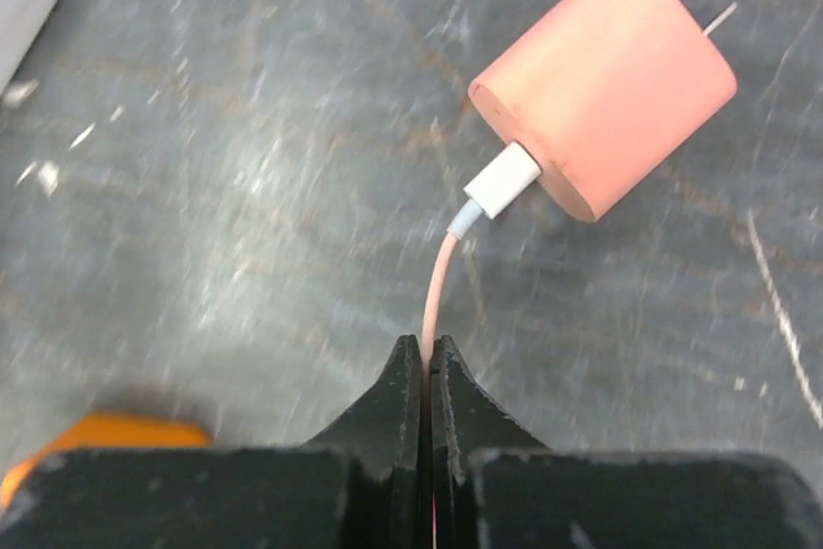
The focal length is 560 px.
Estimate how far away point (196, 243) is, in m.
0.167
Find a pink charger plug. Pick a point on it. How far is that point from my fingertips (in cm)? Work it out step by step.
Where the fingertips would meet: pixel (428, 346), depth ≈ 15.0 cm
Pink charger plug: pixel (603, 90), depth ≈ 11.6 cm
Ahead = object depth - fingertip depth = 11.6 - 15.0 = -3.4 cm
Right of the fingertips ≈ 3.7 cm
Down from the fingertips ≈ -5.7 cm
Straight-line distance = sqrt(ahead^2 + right^2 + down^2) = sqrt((-3.4)^2 + 3.7^2 + (-5.7)^2) = 7.6 cm
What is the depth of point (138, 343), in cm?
17.8
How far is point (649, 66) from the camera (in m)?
0.114
